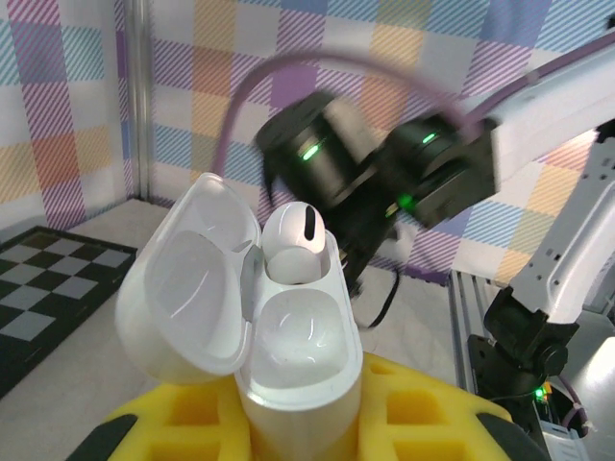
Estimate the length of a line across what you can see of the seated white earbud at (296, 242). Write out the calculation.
Real size ~ 1.4 cm
Edge pixels: (262, 242), (325, 242)
Apparent size = 325 - 262 = 63 px
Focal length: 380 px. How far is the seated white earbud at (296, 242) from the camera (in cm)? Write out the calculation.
Depth = focal length * real size / apparent size = 380 * 1.4 / 63 = 8.4 cm
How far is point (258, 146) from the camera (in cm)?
24.8
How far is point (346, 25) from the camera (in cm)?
67.1
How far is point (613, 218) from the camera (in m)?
0.365
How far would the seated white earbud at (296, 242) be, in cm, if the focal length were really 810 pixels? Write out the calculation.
Depth = focal length * real size / apparent size = 810 * 1.4 / 63 = 18.0 cm
